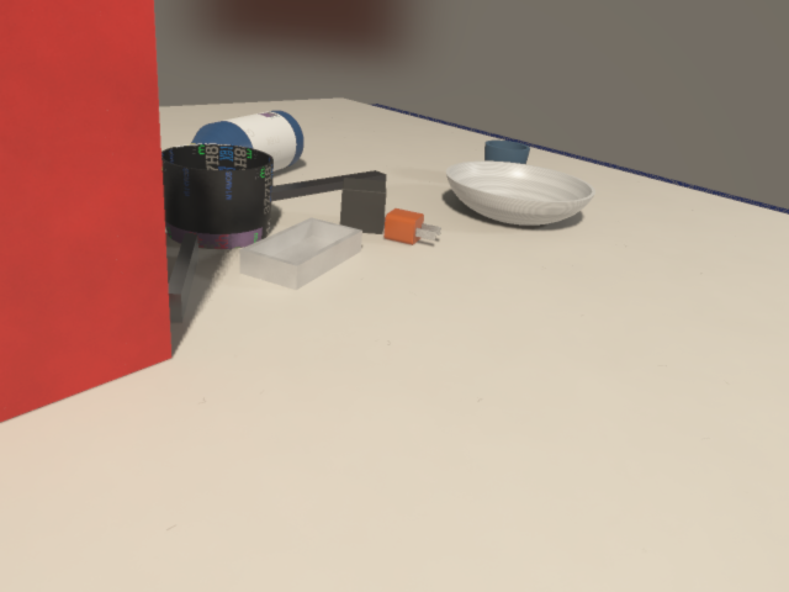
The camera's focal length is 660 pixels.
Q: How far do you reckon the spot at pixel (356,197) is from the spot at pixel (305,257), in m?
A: 0.08
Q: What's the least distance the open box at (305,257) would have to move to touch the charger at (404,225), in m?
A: 0.03
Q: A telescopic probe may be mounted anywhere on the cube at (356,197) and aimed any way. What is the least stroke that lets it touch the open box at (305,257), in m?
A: 0.03
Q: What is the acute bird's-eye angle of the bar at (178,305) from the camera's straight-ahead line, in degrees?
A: 12
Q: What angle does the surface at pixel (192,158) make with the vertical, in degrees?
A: 0
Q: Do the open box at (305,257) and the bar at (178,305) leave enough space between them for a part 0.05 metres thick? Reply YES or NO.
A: NO
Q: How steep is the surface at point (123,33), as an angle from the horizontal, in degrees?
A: 90
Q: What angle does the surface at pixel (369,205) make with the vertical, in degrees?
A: 0
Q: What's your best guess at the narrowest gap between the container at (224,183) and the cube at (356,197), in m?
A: 0.05
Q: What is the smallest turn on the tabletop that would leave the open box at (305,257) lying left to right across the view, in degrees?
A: 64
